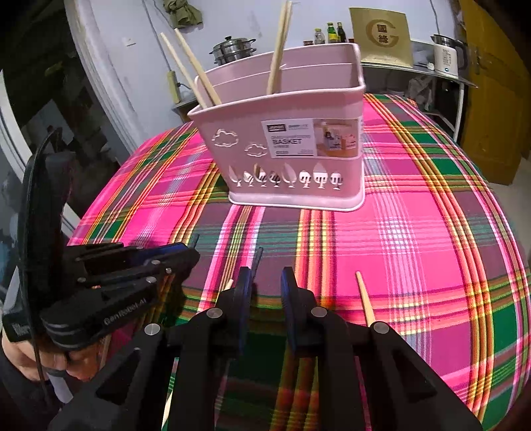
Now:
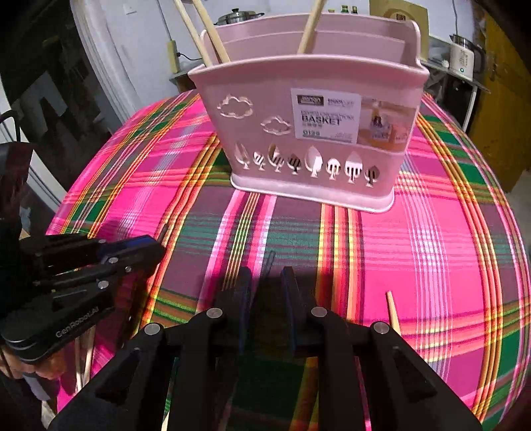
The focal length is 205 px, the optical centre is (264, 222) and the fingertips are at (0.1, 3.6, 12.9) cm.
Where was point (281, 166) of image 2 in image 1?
[266, 182]
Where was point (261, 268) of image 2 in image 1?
[252, 262]
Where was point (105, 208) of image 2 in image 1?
[123, 226]
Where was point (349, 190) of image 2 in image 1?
[321, 195]
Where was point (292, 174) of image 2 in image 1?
[275, 187]
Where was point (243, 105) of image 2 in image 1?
[230, 137]
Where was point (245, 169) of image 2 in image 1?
[238, 187]
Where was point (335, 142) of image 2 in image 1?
[301, 157]
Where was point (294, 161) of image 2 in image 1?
[274, 177]
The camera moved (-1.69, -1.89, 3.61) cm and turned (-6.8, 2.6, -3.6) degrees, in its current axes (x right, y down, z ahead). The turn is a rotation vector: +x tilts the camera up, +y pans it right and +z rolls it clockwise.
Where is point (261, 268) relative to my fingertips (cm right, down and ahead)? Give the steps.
Same point in image 1: (252, 262)
Lens distortion: small
With the camera's turn undone = (252, 262) rotated by (6.8, -2.6, 3.6) degrees = (241, 236)
Disparity in y = 236 − 268 = -32 px
Pixels from centre = 236 − 222 = 14 px
Depth = (focal length × move down − pixels from centre × move ahead) ÷ disparity = (205 × (-1.89) − 14 × 3.61) ÷ (-32) = (-387.45 − 50.54) ÷ (-32) = -437.99 ÷ (-32) = 13.7 cm
Right of the camera = (x − centre x) × depth ÷ focal length = (261 − 264) × 13.7 ÷ 205 = -0.2 cm
Down from the camera = (y − centre y) × depth ÷ focal length = (268 − 222) × 13.7 ÷ 205 = 3.1 cm
Offset = (right, down, depth) − fingertips = (-0.2, 3.1, 13.7) − (0.1, 3.6, 12.9) = (-0.3, -0.5, 0.8) cm
Between the fingers? maybe
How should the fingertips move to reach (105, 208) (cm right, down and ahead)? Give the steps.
Same point in image 1: (123, 226)
Lens distortion: too large to triangulate
Depth ≈ 21.3 cm
Right of the camera ≈ -21.3 cm
Down from the camera ≈ -1.8 cm
Offset = (right, down, depth) − fingertips = (-21.3, -1.8, 21.3) − (0.1, 3.6, 12.9) = (-21.4, -5.4, 8.4) cm
Between the fingers? no
